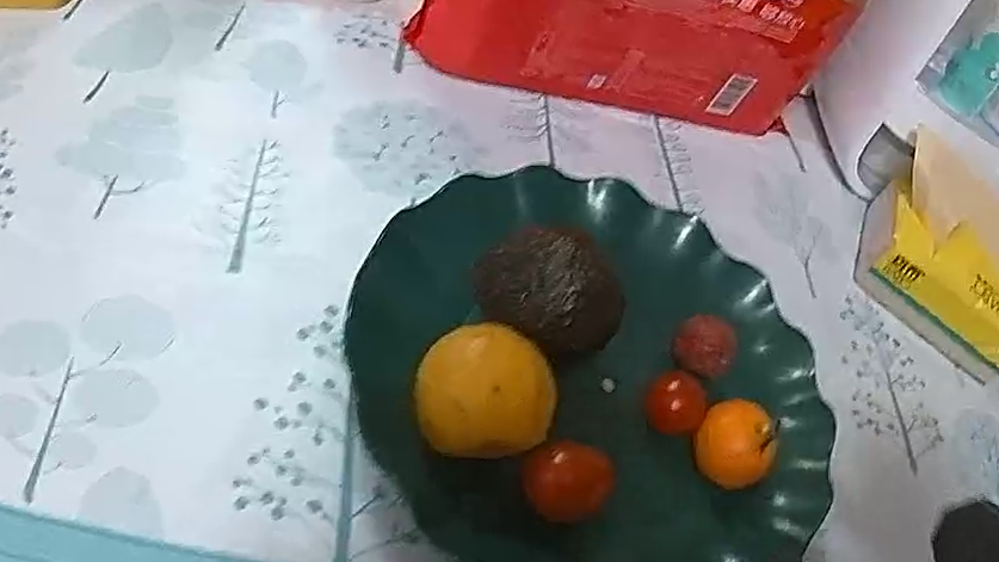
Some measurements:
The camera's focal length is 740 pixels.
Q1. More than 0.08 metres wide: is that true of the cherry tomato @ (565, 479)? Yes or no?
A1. no

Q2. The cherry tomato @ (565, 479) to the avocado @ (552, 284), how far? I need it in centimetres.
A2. ~7.9 centimetres

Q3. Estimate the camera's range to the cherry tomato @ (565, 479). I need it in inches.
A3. ~11.1 inches

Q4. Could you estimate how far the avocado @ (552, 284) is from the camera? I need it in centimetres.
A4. ~29.5 centimetres

